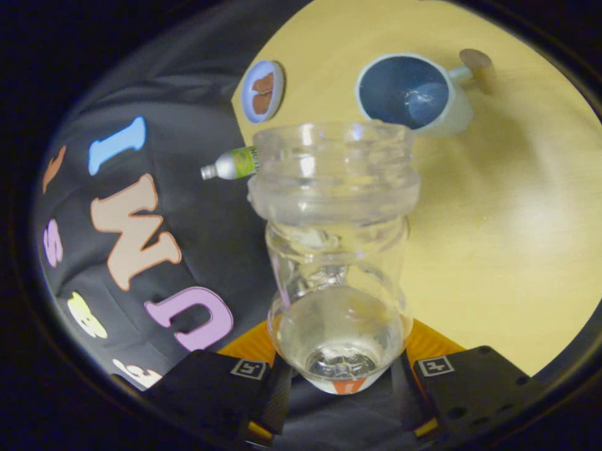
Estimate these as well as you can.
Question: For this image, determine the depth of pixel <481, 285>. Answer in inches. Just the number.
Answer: 7.6

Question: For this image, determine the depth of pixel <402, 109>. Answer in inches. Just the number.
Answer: 6.5

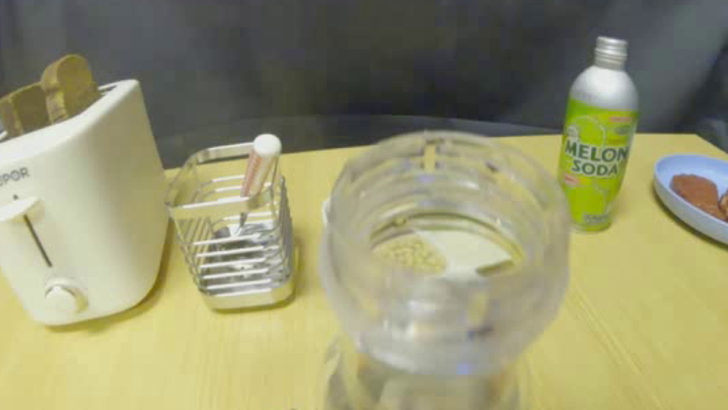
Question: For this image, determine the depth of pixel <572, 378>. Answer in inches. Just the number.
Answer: 9.1

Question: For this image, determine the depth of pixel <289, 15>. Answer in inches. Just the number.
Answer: 24.3

